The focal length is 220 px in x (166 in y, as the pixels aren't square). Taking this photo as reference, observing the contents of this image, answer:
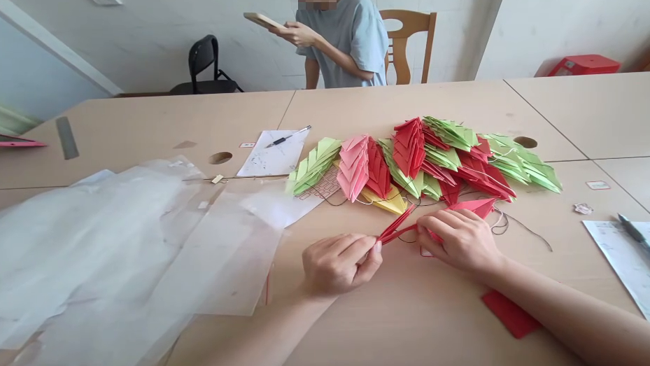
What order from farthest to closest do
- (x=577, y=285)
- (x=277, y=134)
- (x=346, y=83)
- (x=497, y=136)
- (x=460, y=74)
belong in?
(x=460, y=74) > (x=346, y=83) > (x=277, y=134) > (x=497, y=136) > (x=577, y=285)

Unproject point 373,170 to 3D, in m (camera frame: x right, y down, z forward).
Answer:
(0.091, -0.033, 0.410)

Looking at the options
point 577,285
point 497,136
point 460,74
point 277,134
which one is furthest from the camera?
point 460,74

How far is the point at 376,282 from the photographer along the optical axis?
0.29 metres

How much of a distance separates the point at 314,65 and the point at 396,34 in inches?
16.21

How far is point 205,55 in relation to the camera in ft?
5.09

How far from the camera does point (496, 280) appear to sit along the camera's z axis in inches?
8.55

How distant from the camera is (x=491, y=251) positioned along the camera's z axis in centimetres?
22.5

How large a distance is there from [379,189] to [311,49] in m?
0.99

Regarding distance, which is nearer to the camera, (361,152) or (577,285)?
(577,285)

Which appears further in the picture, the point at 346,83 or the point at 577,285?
the point at 346,83

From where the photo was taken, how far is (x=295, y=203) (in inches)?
16.90

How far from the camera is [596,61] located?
1056 millimetres

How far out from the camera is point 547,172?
32.1 cm

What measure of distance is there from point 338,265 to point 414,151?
26.5 centimetres

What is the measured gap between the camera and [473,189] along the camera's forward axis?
0.36 m

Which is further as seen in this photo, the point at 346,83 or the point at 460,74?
the point at 460,74

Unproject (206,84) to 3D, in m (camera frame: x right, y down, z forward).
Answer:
(-0.801, -0.925, 1.869)

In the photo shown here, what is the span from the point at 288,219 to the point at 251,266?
101mm

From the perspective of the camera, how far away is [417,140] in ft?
1.22

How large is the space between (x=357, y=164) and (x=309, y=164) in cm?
11.7

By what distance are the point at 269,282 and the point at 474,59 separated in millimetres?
1971

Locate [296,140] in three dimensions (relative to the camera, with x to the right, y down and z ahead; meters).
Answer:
(-0.064, -0.139, 0.588)
